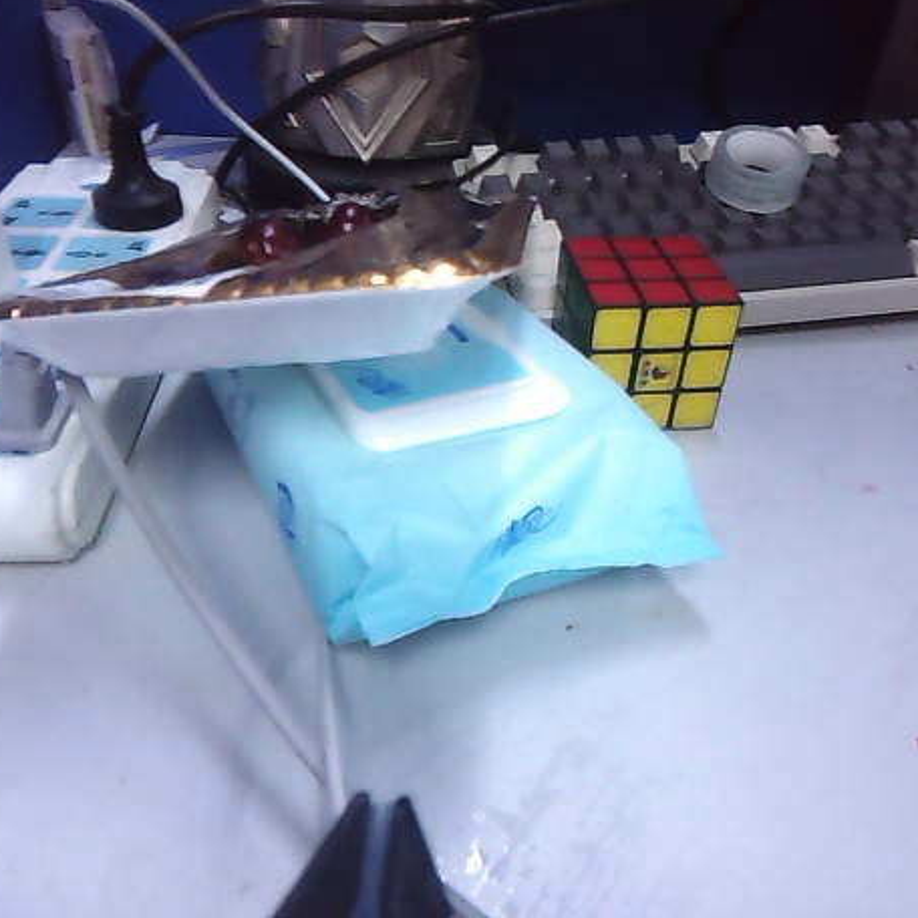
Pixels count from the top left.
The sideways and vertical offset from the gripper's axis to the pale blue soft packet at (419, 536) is 0.005 meters left and 0.059 meters down.
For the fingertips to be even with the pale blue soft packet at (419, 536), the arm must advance 0.131 meters.
